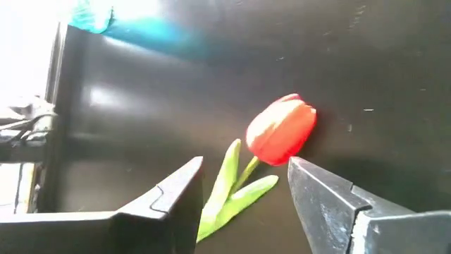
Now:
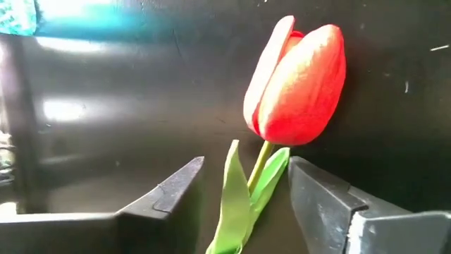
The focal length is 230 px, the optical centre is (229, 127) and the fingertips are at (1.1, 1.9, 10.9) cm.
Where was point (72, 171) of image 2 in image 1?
[95, 148]
